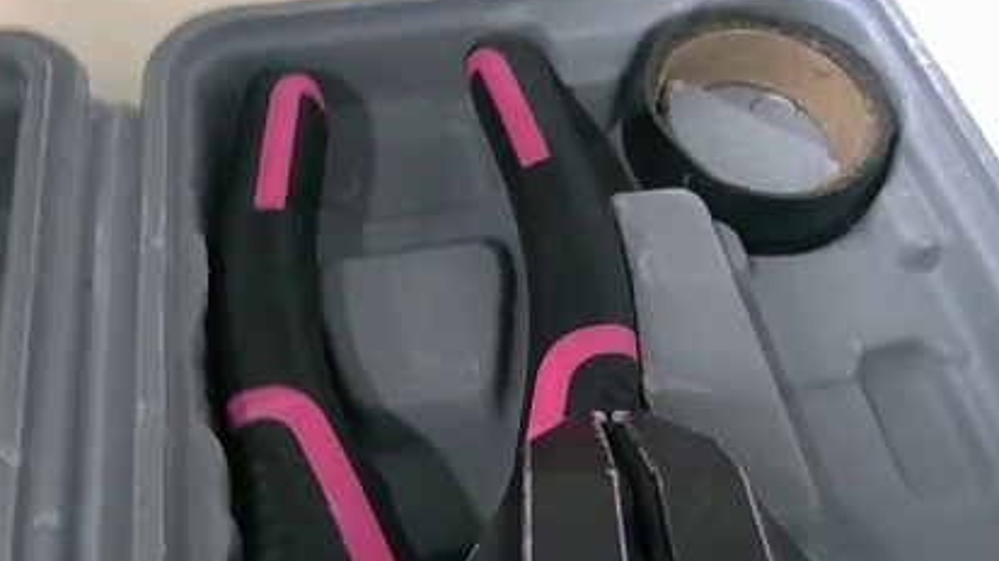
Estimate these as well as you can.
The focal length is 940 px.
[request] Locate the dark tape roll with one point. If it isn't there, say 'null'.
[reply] x=784, y=209
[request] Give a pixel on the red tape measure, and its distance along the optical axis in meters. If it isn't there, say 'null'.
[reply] null
